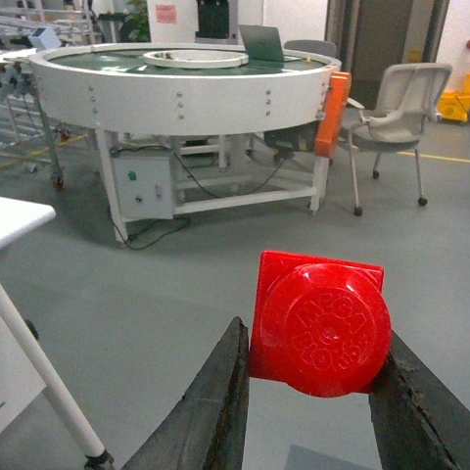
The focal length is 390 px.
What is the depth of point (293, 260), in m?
0.10
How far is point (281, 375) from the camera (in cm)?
8.0
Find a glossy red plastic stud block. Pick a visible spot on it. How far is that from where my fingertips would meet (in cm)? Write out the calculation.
Where the fingertips would meet: at (303, 334), depth ≈ 10.1 cm
Glossy red plastic stud block: at (321, 320), depth ≈ 7.9 cm
Forward = object depth − fingertip depth = 7.9 − 10.1 = -2.2 cm
Right of the fingertips ≈ 0.2 cm
Down from the fingertips ≈ -0.8 cm
Distance = √(forward² + right² + down²) = √((-2.2)² + 0.2² + (-0.8)²) = 2.3 cm
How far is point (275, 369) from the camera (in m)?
0.08
